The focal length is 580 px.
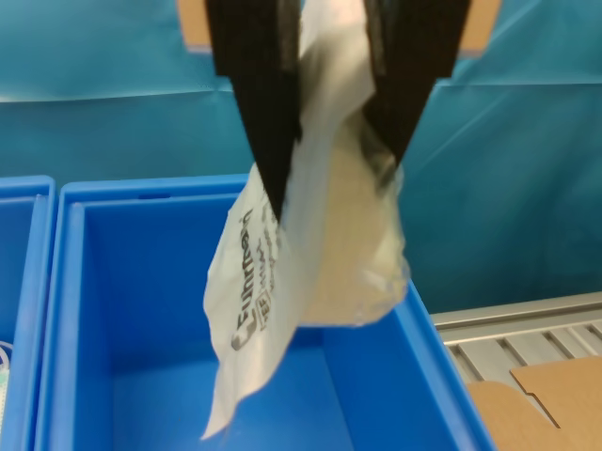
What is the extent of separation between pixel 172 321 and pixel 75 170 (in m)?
0.170

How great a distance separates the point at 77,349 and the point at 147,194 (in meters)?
0.089

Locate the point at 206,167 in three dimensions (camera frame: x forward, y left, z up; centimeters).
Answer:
(47.6, 8.0, 4.6)

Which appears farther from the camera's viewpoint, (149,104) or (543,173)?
(543,173)

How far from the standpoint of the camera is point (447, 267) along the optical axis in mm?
589

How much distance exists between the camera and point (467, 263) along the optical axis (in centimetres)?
59.2

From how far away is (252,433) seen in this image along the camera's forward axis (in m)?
0.330

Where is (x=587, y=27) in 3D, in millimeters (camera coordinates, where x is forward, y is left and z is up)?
(487, -236, 164)

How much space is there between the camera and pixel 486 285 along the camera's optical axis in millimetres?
612

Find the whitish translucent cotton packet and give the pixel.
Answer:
(310, 263)

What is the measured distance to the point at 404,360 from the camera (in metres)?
0.245

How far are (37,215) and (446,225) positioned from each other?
392mm

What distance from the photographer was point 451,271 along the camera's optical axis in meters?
0.592

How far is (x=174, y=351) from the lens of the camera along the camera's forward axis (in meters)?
0.364

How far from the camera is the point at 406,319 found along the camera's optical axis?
0.248m

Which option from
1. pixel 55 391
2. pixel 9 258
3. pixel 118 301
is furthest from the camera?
pixel 118 301

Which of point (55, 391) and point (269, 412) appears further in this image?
point (269, 412)

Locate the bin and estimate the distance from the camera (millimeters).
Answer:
[142,376], 350 millimeters
